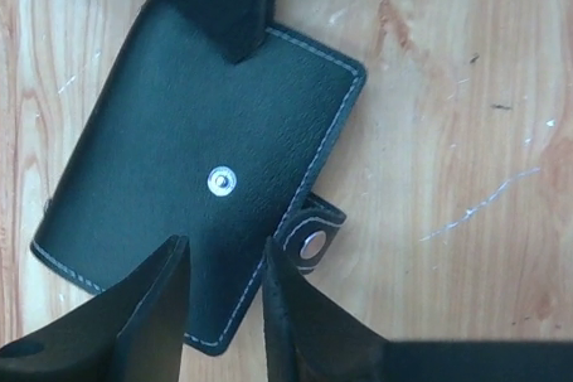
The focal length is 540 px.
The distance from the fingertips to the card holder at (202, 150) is 0.04 meters.
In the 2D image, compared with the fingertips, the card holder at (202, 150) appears higher.
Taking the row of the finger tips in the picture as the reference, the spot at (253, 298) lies below it.
